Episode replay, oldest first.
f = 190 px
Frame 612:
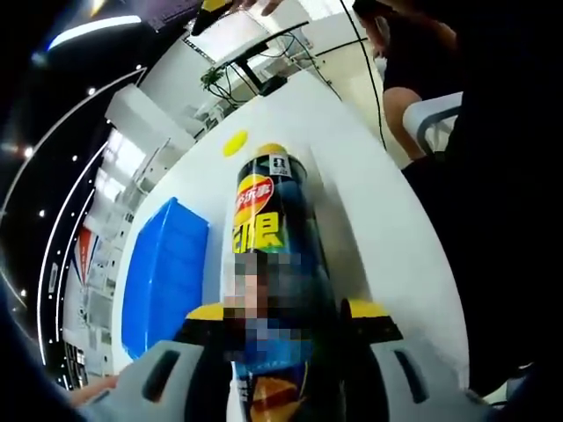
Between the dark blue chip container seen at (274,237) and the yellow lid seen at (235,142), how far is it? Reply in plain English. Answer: Around 34.4 cm, point to point.
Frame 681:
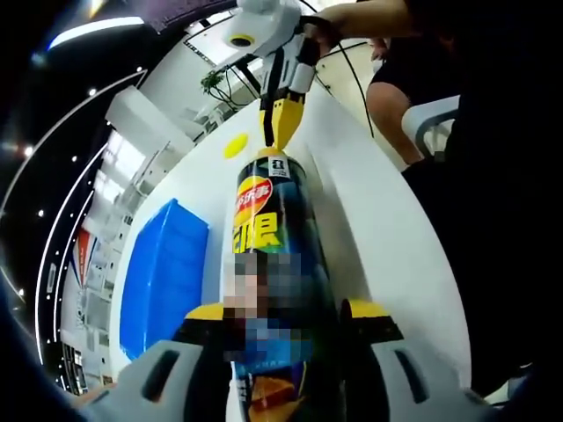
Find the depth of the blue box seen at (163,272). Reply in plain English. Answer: 16.9 cm.
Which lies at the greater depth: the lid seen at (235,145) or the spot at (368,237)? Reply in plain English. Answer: The lid seen at (235,145) is farther.
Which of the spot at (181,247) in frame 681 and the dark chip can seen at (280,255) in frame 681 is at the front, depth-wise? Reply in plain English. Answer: That would be the dark chip can seen at (280,255) in frame 681.
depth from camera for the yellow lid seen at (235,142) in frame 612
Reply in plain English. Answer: 38.1 cm.
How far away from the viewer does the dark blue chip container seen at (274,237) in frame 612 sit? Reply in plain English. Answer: Somewhere near 10.4 cm.
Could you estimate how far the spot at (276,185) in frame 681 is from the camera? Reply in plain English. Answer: I'd say 13.6 cm.
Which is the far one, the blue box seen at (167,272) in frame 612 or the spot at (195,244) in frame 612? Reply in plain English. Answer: The spot at (195,244) in frame 612, it's more distant.
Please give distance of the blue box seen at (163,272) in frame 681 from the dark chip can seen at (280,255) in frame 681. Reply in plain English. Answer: About 16.1 cm, straight-line.
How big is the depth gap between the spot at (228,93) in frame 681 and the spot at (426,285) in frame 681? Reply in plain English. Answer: It's 163.3 cm farther away.
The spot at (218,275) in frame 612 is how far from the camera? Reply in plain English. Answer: About 21.0 cm from the camera.
